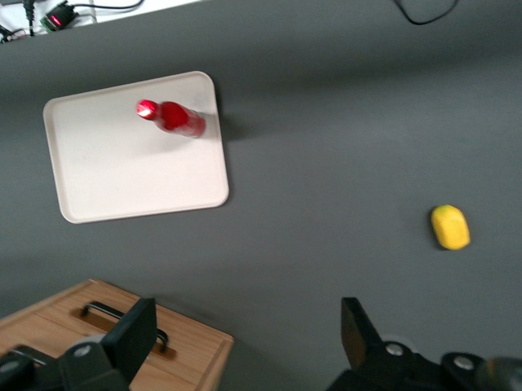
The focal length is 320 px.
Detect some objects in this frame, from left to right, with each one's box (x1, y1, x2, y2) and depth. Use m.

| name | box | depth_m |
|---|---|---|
| wooden drawer box | [0, 280, 233, 391] | 0.555 |
| white tray | [43, 72, 228, 223] | 0.657 |
| red bottle | [136, 99, 206, 138] | 0.488 |
| yellow mango | [431, 204, 471, 250] | 0.533 |

